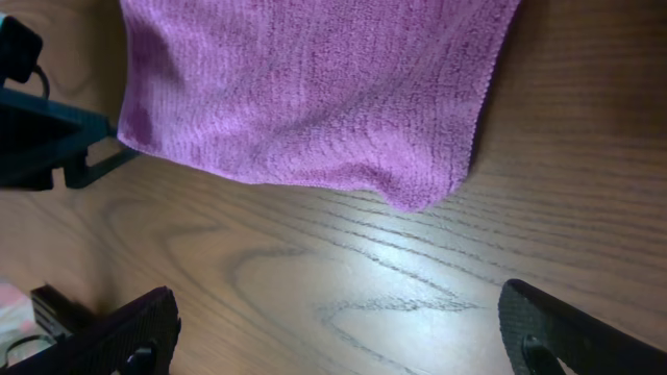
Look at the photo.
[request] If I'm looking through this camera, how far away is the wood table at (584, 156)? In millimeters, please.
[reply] 143 millimeters
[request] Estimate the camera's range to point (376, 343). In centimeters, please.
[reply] 21.7 centimeters
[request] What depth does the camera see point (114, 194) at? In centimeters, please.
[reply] 37.1 centimeters
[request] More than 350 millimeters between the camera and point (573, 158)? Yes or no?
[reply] no
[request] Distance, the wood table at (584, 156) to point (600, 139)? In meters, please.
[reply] 0.009 meters
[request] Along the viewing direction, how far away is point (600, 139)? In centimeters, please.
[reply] 13.9 centimeters
